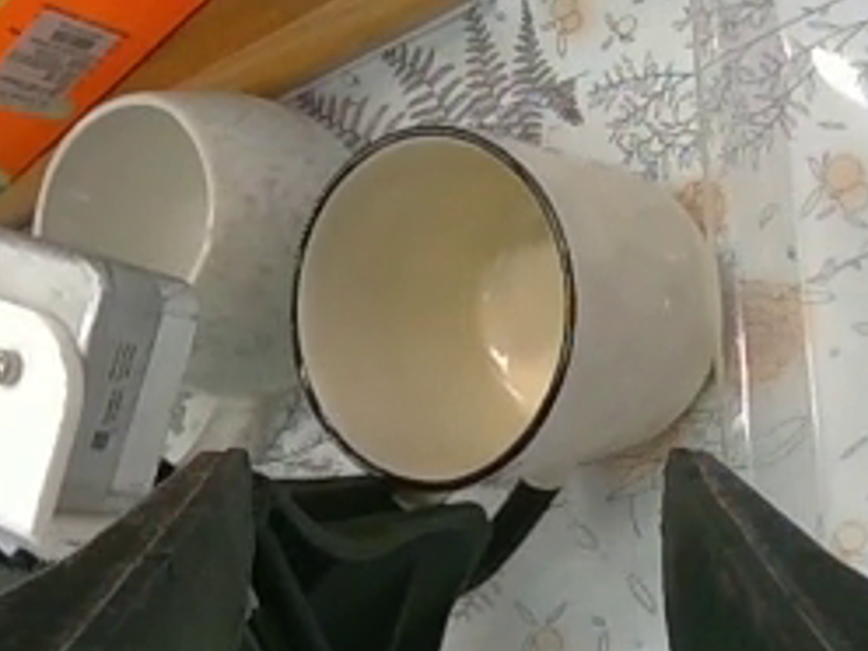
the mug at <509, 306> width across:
0.112 meters.
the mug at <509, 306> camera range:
0.376 meters.
